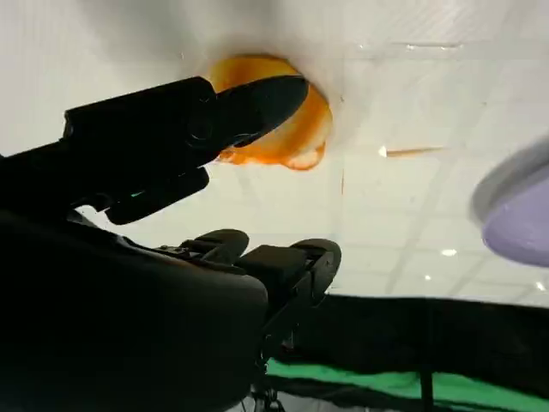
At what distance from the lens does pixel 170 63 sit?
0.22m

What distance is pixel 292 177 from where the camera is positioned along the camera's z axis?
31.5 cm

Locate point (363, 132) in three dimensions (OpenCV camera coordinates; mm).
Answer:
(70, -57, 262)

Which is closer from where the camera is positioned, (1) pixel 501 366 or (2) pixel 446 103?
(2) pixel 446 103

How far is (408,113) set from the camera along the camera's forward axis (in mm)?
241

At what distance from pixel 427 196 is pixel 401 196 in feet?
0.07

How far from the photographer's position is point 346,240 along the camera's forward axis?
411mm

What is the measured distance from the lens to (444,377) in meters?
0.68

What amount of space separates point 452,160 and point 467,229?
0.366 ft

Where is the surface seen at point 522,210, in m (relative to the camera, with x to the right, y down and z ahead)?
(0.226, 0.005, 0.302)

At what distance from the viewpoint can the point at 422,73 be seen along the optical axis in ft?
0.69

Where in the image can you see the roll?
(296, 138)

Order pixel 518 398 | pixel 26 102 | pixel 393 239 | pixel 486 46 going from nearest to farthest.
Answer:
pixel 486 46 → pixel 26 102 → pixel 393 239 → pixel 518 398

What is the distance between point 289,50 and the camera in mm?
206

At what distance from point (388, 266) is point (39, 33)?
1.421 feet

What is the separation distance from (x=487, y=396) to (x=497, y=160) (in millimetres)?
633

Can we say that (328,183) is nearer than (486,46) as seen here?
No

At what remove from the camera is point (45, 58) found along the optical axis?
232 mm
